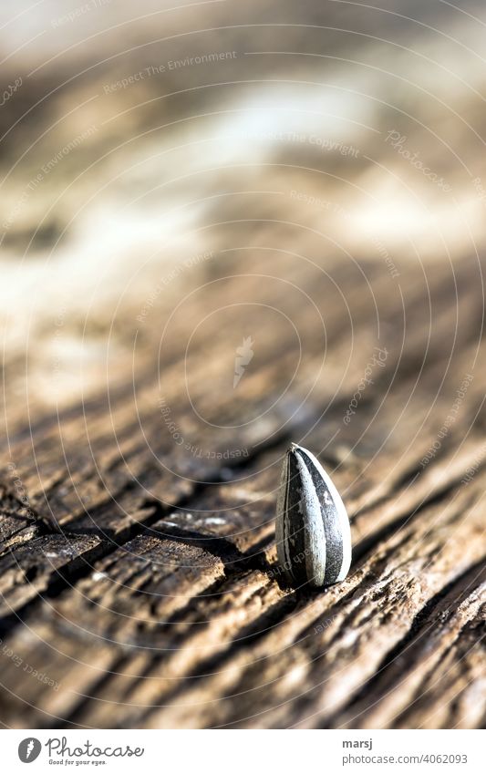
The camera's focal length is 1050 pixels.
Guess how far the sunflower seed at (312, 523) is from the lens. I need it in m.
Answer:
The distance between the lens and the sunflower seed at (312, 523) is 0.090 m.
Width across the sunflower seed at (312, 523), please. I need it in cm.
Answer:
The physical width of the sunflower seed at (312, 523) comes out to 0.6 cm.
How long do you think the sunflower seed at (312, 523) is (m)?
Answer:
The real-world length of the sunflower seed at (312, 523) comes to approximately 0.013 m.
